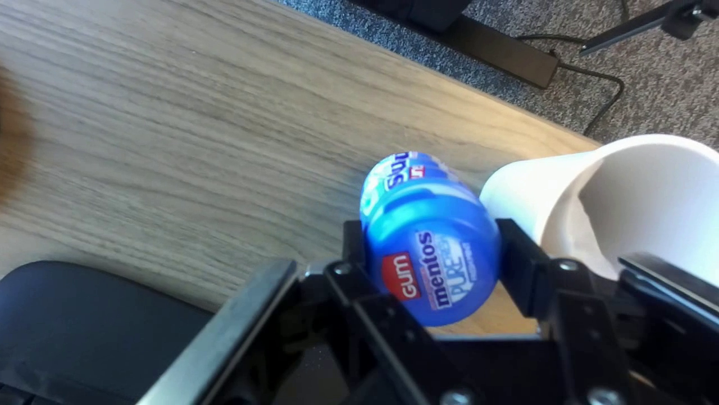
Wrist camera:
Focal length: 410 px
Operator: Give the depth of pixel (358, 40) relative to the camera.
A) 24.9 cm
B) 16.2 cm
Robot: A
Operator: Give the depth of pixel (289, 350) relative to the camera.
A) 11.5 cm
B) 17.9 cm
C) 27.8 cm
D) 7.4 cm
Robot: A
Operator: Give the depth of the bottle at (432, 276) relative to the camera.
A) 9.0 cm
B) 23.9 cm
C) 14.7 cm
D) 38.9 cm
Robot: C
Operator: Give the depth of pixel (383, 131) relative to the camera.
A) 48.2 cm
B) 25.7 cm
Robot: B
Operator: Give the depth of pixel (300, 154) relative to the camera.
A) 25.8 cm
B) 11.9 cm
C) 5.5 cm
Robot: A
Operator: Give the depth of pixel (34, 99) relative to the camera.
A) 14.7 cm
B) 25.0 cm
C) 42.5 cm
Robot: B
